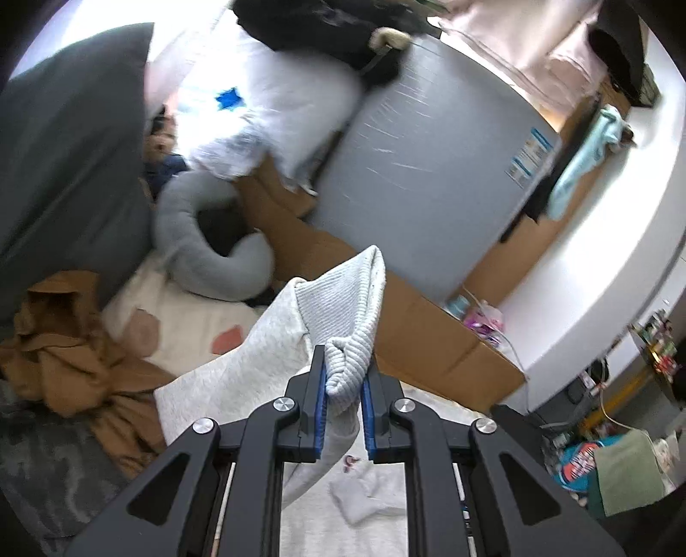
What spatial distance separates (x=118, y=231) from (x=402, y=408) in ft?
1.521

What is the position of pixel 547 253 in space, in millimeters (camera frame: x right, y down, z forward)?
(780, -129, 767)

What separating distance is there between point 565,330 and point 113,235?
1.064 m

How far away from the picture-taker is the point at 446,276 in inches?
26.42

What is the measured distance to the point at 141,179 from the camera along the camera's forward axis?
345mm

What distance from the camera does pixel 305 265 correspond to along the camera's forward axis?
711mm

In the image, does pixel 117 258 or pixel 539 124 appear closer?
pixel 117 258

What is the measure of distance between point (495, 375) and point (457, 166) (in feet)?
1.947

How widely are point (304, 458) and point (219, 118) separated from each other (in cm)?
64.0

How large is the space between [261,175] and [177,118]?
0.255 m

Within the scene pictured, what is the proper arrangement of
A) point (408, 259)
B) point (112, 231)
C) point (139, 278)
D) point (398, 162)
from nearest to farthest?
1. point (112, 231)
2. point (139, 278)
3. point (398, 162)
4. point (408, 259)

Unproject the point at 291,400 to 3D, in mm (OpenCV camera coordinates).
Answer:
(-15, 37, 81)

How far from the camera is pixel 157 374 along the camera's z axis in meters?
0.311

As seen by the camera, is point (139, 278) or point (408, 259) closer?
point (139, 278)

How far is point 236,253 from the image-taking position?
20.78 inches

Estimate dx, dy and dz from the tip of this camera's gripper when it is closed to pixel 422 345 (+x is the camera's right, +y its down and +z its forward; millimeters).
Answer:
(236, 123, 577)

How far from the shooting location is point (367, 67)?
42.7cm

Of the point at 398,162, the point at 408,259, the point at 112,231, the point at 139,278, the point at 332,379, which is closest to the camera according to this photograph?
the point at 332,379

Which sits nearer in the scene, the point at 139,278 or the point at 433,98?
the point at 139,278

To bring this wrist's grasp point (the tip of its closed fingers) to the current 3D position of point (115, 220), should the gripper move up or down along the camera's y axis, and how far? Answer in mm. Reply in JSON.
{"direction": "up", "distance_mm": 142}

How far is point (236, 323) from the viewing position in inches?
19.43

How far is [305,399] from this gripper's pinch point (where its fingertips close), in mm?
47

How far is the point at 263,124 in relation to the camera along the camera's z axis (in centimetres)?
49.4

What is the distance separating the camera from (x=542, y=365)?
62.0cm

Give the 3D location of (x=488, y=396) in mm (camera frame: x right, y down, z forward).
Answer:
(476, 345, 702)

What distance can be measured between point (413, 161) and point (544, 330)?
24.96 inches

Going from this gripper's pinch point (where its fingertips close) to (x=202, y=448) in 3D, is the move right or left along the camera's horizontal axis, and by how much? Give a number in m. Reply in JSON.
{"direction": "left", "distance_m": 0.037}
